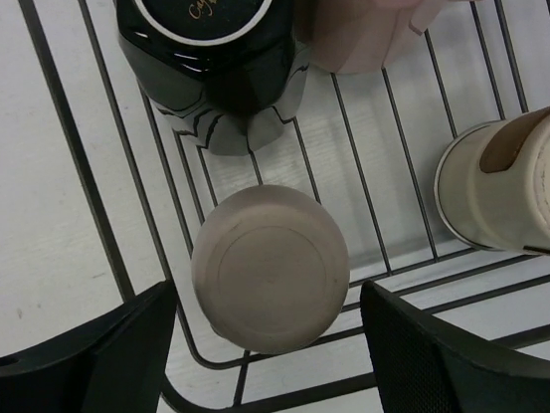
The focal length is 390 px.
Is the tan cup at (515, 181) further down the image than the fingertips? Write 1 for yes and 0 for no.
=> 0
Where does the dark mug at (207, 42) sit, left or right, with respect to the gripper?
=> left
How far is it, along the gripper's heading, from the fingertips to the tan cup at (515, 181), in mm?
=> 36 mm
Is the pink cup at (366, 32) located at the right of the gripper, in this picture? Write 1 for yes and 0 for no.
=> 1
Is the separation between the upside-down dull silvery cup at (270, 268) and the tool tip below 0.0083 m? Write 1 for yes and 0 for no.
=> 0
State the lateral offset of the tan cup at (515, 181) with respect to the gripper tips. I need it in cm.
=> 10.1 cm right
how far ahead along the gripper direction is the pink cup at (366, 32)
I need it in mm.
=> 98 mm
